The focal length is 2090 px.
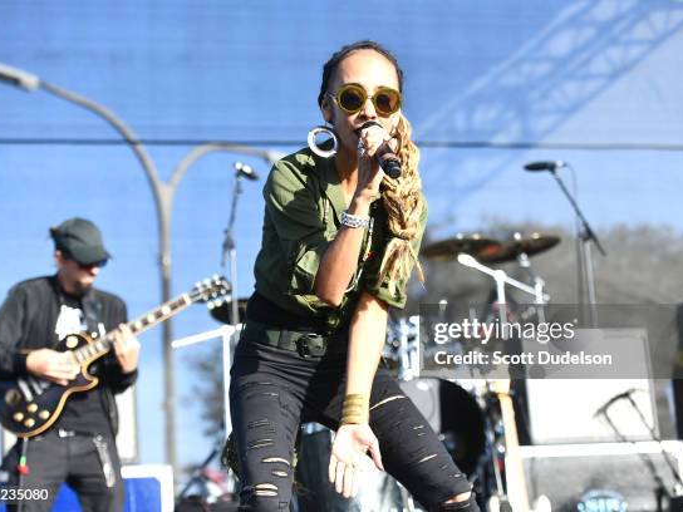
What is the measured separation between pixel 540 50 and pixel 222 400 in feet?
13.5

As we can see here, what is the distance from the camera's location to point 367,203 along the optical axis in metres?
4.39

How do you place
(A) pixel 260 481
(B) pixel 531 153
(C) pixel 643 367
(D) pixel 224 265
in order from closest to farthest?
1. (A) pixel 260 481
2. (C) pixel 643 367
3. (D) pixel 224 265
4. (B) pixel 531 153

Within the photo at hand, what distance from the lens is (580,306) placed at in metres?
10.7

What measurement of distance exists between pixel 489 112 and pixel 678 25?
171 cm

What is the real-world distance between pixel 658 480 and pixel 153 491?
2203mm

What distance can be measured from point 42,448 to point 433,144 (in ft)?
19.9

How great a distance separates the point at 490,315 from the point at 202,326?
277 cm

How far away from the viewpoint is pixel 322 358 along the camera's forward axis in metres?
4.87

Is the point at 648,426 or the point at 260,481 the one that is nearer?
the point at 260,481

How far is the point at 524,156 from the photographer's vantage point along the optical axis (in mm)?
13839

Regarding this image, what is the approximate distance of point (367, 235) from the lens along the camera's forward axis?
4.77m

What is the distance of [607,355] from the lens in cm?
919

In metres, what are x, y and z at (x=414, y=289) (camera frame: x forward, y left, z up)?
(15.87, -0.56, -0.25)

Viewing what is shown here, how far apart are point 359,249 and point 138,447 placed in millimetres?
6970

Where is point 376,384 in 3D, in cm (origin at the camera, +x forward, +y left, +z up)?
(493, -8, -30)

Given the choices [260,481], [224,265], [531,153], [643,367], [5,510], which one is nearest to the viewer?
[260,481]

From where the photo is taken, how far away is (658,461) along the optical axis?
30.3 feet

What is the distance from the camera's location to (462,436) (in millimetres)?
10755

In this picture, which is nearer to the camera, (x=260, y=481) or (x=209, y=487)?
(x=260, y=481)

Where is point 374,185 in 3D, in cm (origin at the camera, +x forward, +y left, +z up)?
(438, -7, 15)

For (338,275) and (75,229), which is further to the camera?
(75,229)

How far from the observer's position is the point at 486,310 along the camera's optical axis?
10.5 m
